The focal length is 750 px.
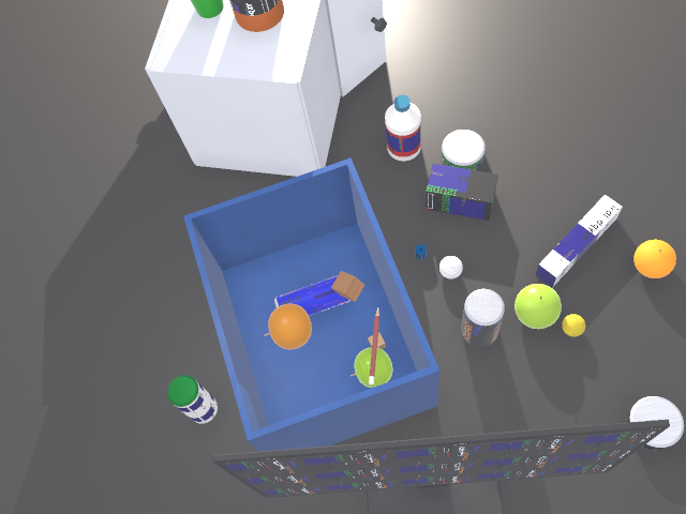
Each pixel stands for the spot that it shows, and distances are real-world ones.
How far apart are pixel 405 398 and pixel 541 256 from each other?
417mm

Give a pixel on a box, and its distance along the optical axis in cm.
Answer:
(578, 241), 136.8 cm

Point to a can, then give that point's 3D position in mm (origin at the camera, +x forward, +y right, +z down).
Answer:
(192, 398), at (1226, -245, 231)

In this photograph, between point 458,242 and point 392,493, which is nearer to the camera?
point 392,493

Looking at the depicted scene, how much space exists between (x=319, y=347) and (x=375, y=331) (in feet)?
0.435

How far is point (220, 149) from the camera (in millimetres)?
1496

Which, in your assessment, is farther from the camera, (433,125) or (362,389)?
(433,125)

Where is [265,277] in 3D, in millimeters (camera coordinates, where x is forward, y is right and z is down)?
(1448, -149, 40)

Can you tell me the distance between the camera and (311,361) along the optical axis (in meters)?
1.369

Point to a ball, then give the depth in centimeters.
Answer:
(450, 267), 137.8 centimeters

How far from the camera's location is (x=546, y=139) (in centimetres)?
152.0

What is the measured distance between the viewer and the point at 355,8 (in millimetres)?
1429

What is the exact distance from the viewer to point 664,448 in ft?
4.022

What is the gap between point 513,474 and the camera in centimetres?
111.6

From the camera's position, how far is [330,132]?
61.28 inches

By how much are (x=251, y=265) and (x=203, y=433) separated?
12.99 inches

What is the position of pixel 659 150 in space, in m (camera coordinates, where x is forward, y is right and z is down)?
(1.484, 0.623, -0.210)

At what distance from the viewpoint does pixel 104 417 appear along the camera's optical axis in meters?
1.366

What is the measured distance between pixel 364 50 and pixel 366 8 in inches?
4.43

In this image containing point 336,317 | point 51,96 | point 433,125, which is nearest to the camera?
point 336,317
